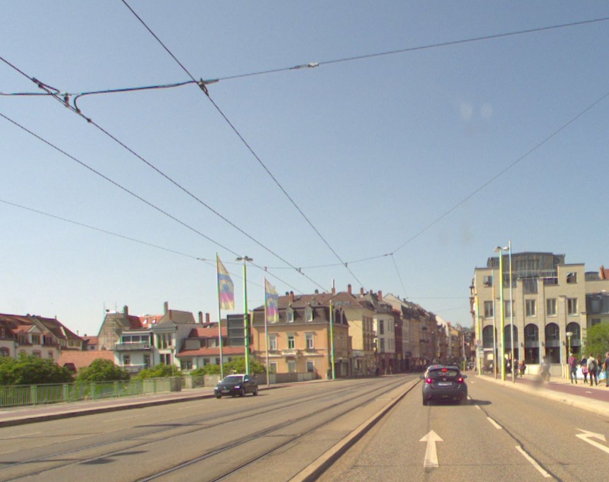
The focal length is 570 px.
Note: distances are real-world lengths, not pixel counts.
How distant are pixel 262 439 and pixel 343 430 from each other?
1929 mm

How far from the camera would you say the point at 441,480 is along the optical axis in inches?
270

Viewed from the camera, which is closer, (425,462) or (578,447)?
(425,462)

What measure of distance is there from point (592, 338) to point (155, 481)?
68277 millimetres

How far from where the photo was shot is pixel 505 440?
1033 cm

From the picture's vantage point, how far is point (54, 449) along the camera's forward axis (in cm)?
1191

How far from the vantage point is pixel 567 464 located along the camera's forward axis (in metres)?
7.44

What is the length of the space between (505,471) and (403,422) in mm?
7559

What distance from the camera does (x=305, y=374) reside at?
7720cm

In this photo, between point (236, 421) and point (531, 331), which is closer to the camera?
point (236, 421)

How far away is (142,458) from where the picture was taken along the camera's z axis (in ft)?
32.1

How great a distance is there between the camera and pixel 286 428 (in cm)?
1359

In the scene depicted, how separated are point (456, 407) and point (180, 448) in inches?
444

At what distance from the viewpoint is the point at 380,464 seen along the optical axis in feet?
27.5

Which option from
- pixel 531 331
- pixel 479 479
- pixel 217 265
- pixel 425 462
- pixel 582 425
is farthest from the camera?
pixel 531 331

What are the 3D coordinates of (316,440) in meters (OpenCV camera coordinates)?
(0.21, 3.84, 10.93)

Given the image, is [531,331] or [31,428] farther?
[531,331]

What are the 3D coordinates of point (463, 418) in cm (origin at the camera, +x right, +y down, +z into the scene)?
(439, 480, 1485)

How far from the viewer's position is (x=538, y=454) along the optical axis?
27.7ft

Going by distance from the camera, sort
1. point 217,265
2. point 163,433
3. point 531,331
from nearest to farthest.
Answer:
point 163,433 → point 217,265 → point 531,331

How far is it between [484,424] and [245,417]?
796 cm

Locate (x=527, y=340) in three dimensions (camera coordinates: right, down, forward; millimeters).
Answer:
(30402, 12820, 73078)

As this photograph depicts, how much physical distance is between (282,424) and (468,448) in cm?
638
